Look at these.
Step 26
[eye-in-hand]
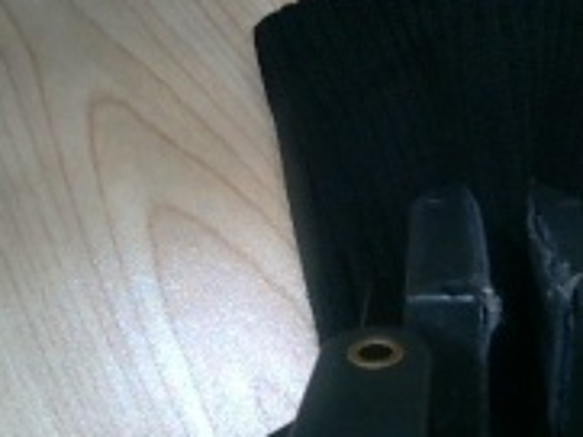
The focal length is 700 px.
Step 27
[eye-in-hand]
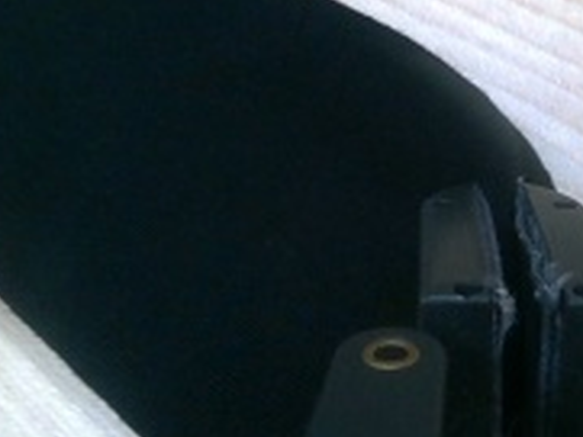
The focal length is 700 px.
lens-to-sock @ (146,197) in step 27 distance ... 144 millimeters
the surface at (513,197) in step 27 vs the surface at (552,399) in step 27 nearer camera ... The surface at (552,399) in step 27
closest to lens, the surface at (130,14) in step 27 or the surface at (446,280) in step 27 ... The surface at (446,280) in step 27
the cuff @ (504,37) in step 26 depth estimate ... 102 millimeters
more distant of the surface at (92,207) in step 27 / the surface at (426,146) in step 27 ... The surface at (92,207) in step 27
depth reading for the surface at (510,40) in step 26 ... 102 millimeters
